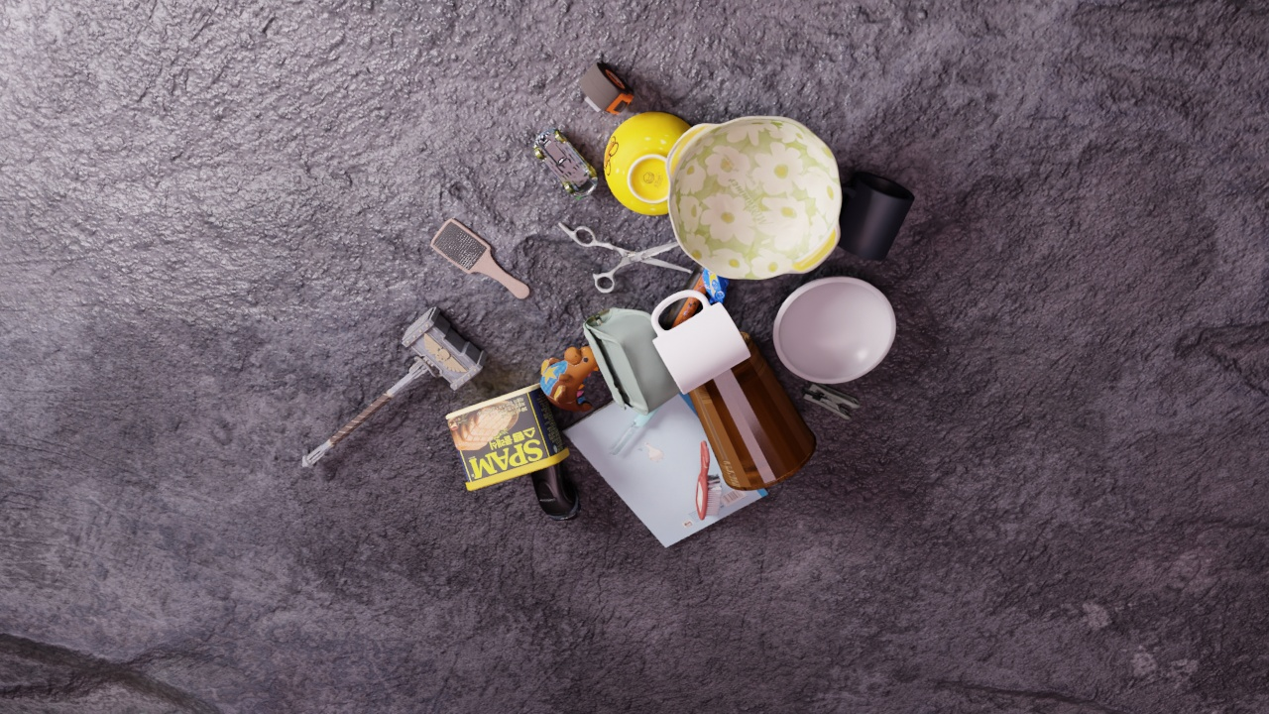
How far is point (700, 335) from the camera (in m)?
1.035
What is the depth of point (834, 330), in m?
1.118
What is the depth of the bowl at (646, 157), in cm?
103.7
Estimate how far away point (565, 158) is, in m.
1.044
